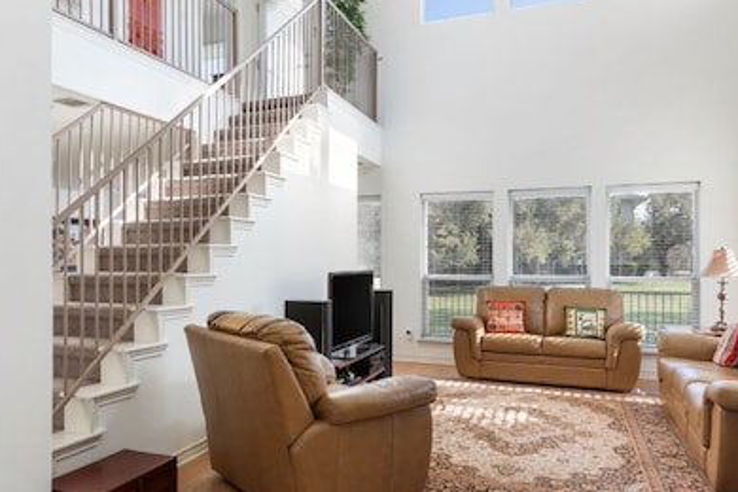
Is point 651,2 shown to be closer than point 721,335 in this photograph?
No

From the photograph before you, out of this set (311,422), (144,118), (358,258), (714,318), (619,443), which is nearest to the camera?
(311,422)

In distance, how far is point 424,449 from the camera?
3023 mm

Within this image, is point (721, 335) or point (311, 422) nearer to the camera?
point (311, 422)

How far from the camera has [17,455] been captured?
2.25 meters

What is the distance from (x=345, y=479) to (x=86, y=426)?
136cm

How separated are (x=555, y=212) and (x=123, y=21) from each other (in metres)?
5.03

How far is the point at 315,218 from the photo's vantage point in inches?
211

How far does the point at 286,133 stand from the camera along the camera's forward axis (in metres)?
4.97

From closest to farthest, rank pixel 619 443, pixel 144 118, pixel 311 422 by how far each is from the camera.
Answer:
1. pixel 311 422
2. pixel 619 443
3. pixel 144 118

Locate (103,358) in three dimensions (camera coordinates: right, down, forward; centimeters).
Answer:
(-149, 63, 315)

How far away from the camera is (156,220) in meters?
4.58

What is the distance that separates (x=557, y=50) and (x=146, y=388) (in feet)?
18.7

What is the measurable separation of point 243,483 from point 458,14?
6028 millimetres

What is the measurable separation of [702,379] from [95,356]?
383 cm

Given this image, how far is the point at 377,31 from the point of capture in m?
7.38

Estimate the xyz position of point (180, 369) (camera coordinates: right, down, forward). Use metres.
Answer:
(-1.19, 0.78, 3.59)

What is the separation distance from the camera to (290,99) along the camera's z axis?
19.0ft

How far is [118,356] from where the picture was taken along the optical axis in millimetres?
3148

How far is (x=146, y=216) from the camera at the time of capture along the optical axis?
4.76m

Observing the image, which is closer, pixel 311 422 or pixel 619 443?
pixel 311 422

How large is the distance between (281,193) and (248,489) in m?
2.48

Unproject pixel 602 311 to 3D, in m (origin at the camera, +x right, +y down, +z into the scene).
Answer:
(2.33, 0.66, 5.98)
